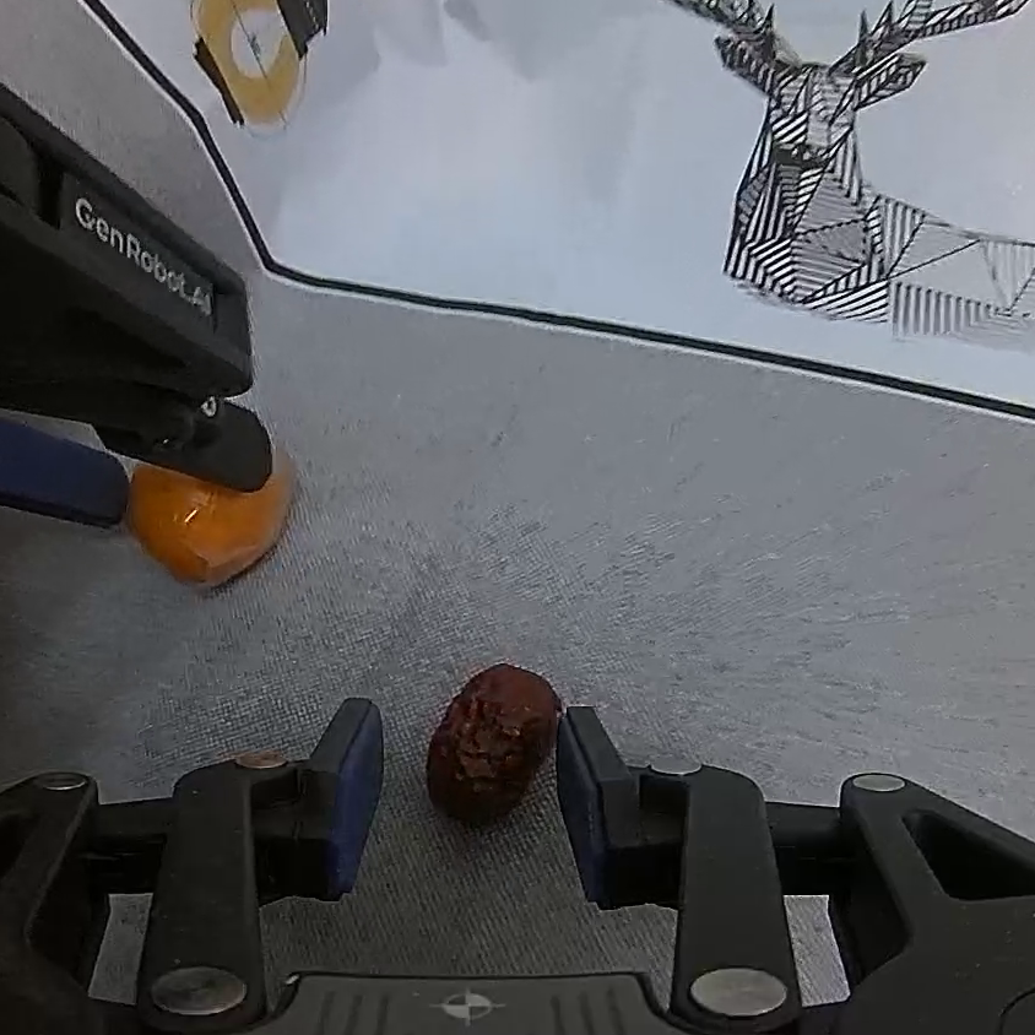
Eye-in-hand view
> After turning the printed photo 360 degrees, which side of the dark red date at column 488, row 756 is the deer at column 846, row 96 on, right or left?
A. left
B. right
B.
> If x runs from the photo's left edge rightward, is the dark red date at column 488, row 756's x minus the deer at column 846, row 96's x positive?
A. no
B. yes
A.
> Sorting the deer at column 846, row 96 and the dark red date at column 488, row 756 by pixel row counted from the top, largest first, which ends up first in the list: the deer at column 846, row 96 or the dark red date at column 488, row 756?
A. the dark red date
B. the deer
A.
